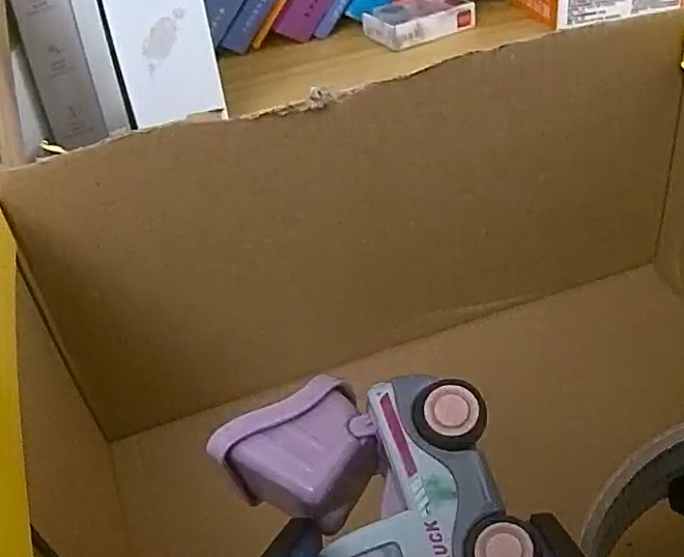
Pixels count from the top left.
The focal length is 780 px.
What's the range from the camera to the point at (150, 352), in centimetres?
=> 25.2 centimetres
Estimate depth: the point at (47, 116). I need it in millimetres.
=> 391 millimetres
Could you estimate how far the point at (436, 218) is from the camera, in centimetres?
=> 25.6 centimetres
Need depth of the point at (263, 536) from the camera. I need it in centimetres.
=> 23.7 centimetres
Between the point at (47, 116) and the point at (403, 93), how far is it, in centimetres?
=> 24.6 centimetres
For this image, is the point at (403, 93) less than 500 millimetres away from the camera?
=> Yes
